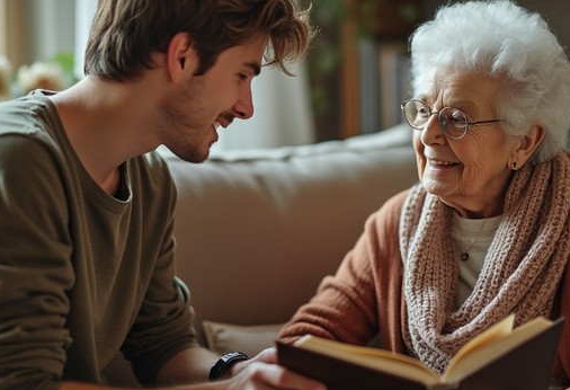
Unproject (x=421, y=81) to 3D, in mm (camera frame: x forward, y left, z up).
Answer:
(1911, -250, 207)

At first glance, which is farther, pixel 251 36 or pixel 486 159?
pixel 486 159

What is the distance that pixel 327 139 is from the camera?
3777mm

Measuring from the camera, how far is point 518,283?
1748 millimetres

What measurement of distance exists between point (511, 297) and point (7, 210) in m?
0.85

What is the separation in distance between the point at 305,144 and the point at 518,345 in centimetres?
202

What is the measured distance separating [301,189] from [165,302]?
592 millimetres

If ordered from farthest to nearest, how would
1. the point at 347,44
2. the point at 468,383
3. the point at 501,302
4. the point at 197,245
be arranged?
1. the point at 347,44
2. the point at 197,245
3. the point at 501,302
4. the point at 468,383

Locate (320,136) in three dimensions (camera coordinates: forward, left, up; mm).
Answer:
(3745, -127, 207)

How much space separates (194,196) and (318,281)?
33 cm

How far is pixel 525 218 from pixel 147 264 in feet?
2.13

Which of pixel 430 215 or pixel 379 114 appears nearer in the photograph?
pixel 430 215

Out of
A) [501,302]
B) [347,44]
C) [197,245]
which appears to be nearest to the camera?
[501,302]

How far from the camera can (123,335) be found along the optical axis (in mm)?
1664

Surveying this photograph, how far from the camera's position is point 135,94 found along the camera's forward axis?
4.94ft

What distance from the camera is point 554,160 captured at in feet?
6.13

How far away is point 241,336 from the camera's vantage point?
207 centimetres

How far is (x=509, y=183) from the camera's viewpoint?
1.89m

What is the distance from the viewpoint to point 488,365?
4.50 feet

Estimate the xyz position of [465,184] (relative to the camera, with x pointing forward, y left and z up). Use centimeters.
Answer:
(184, -32, 2)

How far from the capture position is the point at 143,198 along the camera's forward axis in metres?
1.70

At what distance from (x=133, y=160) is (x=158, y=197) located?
0.25 ft

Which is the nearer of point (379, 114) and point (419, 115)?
point (419, 115)
